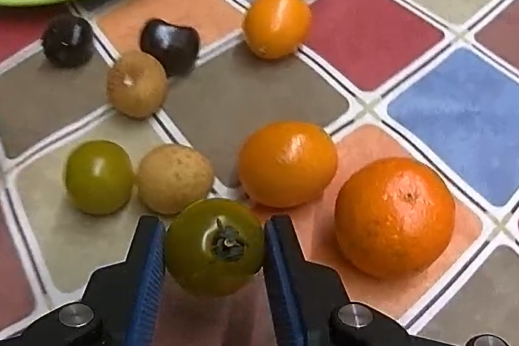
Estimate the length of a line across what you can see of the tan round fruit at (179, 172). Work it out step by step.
True size ≈ 2.9 cm
Opposite edges: (138, 197), (205, 158)
Size in pixels = √((205 − 138)² + (197 − 158)²) = 78 px
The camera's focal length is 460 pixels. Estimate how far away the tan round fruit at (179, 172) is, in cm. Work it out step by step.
Depth = focal length × true size ÷ size in pixels = 460 × 2.9 ÷ 78 = 17.1 cm
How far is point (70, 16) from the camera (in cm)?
23.3
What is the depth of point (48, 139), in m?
0.205
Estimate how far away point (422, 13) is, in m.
0.229
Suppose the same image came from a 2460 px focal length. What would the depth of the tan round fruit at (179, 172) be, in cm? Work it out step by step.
Depth = focal length × true size ÷ size in pixels = 2460 × 2.9 ÷ 78 = 91.5 cm
